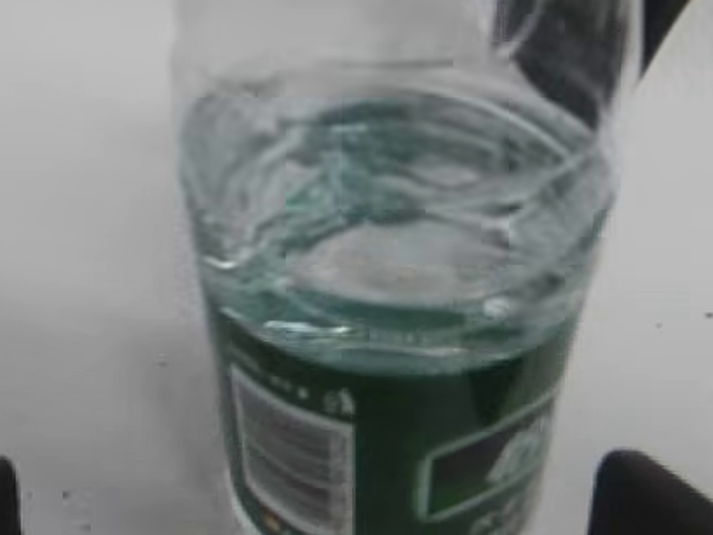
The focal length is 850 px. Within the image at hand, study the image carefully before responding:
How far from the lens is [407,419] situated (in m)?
0.109

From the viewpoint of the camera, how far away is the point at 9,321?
0.218 m

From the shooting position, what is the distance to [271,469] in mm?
128

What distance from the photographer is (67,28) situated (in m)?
0.334

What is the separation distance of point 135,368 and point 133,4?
0.198m

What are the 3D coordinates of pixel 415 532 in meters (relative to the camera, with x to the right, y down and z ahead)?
(0.009, 0.039, 0.127)

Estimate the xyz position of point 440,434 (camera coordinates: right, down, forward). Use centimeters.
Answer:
(1.1, 2.2, 11.2)

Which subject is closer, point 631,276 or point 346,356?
point 346,356

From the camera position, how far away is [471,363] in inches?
4.16

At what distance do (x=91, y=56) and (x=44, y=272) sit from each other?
0.120 metres

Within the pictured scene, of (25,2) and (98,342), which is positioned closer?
(98,342)

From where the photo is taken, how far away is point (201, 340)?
21.4cm

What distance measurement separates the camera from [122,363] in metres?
0.208

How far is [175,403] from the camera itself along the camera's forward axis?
200 mm

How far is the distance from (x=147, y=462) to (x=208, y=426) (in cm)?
1.6

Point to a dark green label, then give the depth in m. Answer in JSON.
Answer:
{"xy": [400, 460], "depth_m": 0.115}

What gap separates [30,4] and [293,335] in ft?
0.980

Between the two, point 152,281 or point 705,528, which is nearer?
point 705,528
